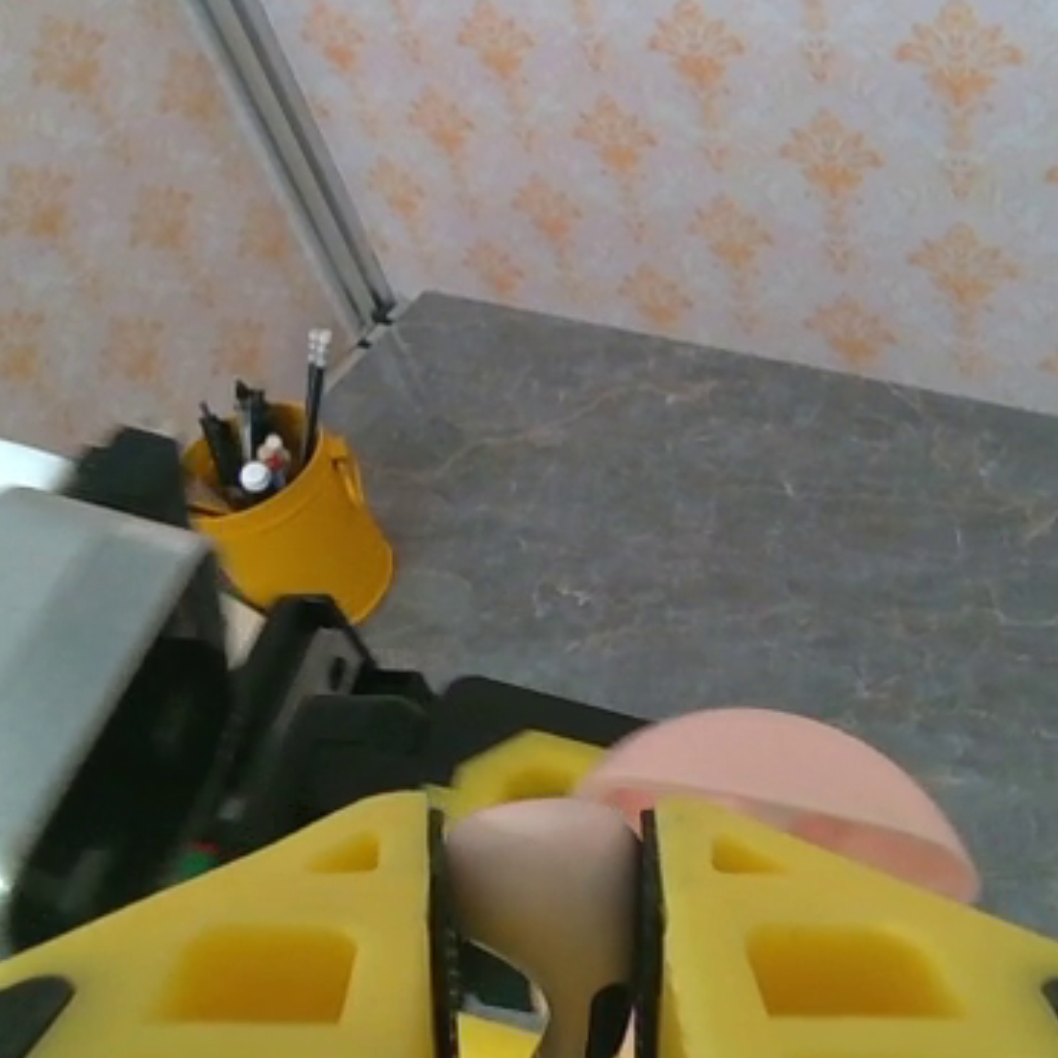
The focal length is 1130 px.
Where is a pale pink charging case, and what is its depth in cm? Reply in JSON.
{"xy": [782, 771], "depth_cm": 13.1}
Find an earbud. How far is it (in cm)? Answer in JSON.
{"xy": [546, 872], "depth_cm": 8.7}
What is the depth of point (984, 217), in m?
0.59
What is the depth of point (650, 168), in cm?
69.7
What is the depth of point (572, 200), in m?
0.76
